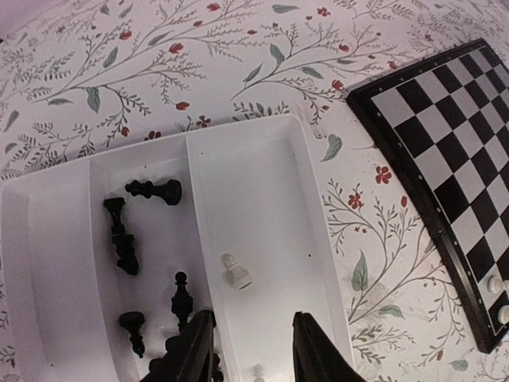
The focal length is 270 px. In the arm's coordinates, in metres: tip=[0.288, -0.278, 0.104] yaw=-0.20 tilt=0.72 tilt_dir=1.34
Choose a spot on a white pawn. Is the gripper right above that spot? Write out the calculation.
White pawn: at (241, 278)
Going straight down, the gripper lands at: (250, 294)
Error right in the image ≈ -0.007 m
Error up in the image ≈ 0.012 m
Image right, in the arm's axes = (cos(yaw), sin(yaw)) = (cos(-0.20), sin(-0.20)) = (0.980, -0.199)
Image up, in the arm's axes = (-sin(yaw), cos(yaw)) = (0.199, 0.980)
Move = error right × image right + error up × image up = -0.007 × (0.980, -0.199) + 0.012 × (0.199, 0.980) = (-0.004, 0.013) m
Target = tip + move = (0.288, -0.278) + (-0.004, 0.013) = (0.284, -0.265) m
Length of the move = √((-0.004)² + 0.013²) = 0.014 m
Lined up (within 0.02 m)? 0.014 < 0.02, so yes
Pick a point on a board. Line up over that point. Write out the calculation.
Board: at (435, 115)
Going straight down, the gripper lands at: (250, 294)
Error right in the image ≈ 0.174 m
Error up in the image ≈ 0.144 m
Image right, in the arm's axes = (cos(yaw), sin(yaw)) = (cos(-0.20), sin(-0.20)) = (0.980, -0.199)
Image up, in the arm's axes = (-sin(yaw), cos(yaw)) = (0.199, 0.980)
Move = error right × image right + error up × image up = 0.174 × (0.980, -0.199) + 0.144 × (0.199, 0.980) = (0.199, 0.106) m
Target = tip + move = (0.288, -0.278) + (0.199, 0.106) = (0.487, -0.172) m
Length of the move = √(0.199² + 0.106²) = 0.225 m
Lined up before the move (within 0.02 m)? 0.225 ≥ 0.02, so no
